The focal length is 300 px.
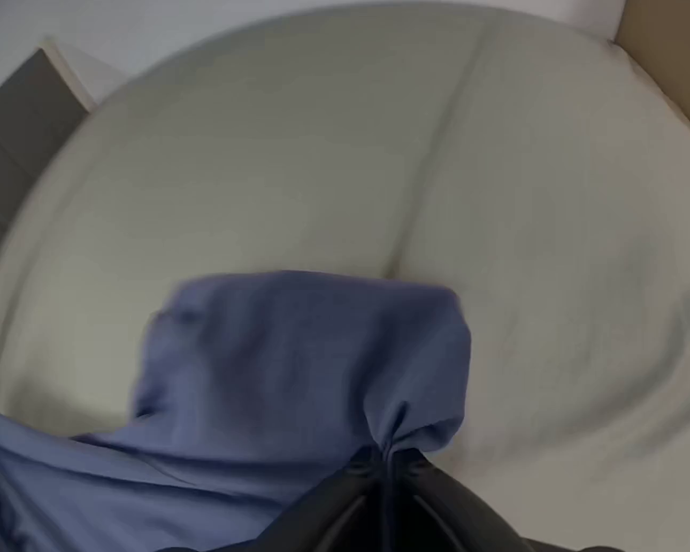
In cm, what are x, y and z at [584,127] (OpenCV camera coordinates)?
(18.9, -13.4, 18.0)

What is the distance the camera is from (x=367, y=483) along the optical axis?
0.245 ft

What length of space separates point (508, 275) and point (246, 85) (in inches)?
12.23

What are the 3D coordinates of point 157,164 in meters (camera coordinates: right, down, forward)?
(-0.171, -0.106, 0.236)

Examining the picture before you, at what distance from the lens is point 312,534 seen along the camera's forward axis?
53mm

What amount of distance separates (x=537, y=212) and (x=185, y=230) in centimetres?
21.0

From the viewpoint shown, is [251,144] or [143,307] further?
[251,144]

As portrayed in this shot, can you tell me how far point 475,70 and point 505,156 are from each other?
140mm

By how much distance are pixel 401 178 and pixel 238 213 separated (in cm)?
9.7

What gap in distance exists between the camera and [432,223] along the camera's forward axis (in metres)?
0.149

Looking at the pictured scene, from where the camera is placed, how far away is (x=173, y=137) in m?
0.255

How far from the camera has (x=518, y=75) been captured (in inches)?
8.91

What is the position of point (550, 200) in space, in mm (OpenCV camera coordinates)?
(116, -48, 146)

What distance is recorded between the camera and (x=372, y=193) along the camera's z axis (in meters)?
0.164

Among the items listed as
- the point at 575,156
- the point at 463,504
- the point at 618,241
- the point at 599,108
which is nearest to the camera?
the point at 463,504

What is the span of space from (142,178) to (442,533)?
0.315m

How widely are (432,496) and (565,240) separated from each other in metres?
0.141

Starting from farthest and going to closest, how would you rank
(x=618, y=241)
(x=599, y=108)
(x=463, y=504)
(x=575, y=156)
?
1. (x=599, y=108)
2. (x=575, y=156)
3. (x=618, y=241)
4. (x=463, y=504)

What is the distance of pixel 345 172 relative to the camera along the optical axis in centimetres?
17.6

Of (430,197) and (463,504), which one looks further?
(430,197)

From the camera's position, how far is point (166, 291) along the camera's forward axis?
16.1cm

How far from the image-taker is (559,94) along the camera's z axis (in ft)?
0.679

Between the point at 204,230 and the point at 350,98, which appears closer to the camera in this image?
the point at 204,230
